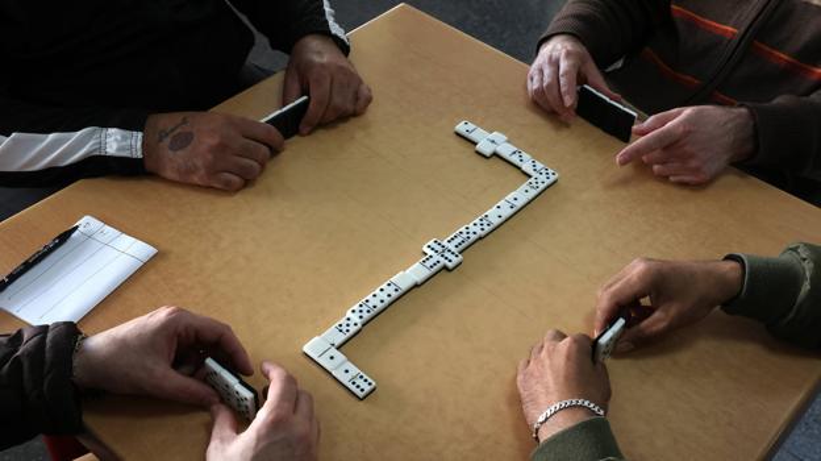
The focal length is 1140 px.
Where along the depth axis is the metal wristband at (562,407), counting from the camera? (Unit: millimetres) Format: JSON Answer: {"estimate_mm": 1088}
